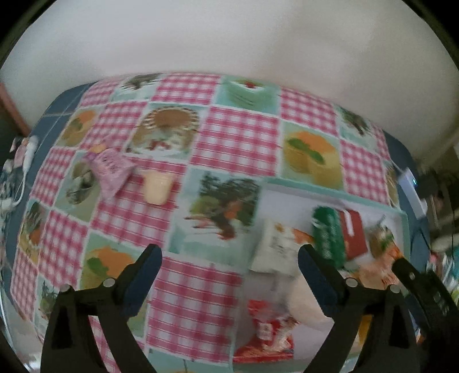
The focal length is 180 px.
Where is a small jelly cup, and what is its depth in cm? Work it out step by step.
Location: (157, 186)
Endpoints: (153, 205), (159, 171)
Size in the image = √((159 − 153)² + (205 − 171)²) = 35 px
True size ≈ 4.0 cm
Distance from the camera = focal length × true size / size in the image = 180 × 4.0 / 35 = 20.6 cm
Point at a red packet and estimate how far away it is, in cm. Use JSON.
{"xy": [270, 330], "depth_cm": 12.1}
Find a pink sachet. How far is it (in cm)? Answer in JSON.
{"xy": [110, 168], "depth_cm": 19.0}
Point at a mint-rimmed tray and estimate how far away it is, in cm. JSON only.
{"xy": [315, 189], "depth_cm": 20.1}
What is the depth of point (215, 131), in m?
0.254
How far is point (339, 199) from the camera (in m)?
0.207
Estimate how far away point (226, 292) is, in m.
0.174
